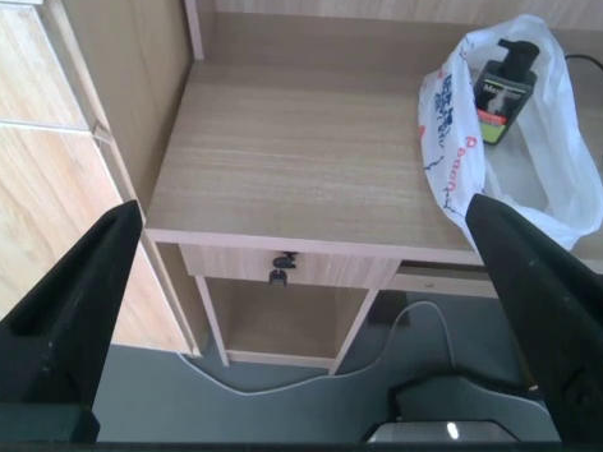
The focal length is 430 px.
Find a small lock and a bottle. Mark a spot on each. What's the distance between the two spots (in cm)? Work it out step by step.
Small lock: at (279, 277), depth ≈ 55.8 cm
Bottle: at (502, 88), depth ≈ 50.8 cm
Offset across the image ≈ 35.5 cm
Depth offset = 55.8 - 50.8 = 5.0 cm
Total distance = √(offset across the image² + depth offset²) = √(35.5² + 5.0²) = 35.9 cm
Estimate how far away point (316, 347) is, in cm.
102.1
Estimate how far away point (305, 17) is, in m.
0.74
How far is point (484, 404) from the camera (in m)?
1.06
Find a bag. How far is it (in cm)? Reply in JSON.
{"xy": [534, 171], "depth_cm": 52.6}
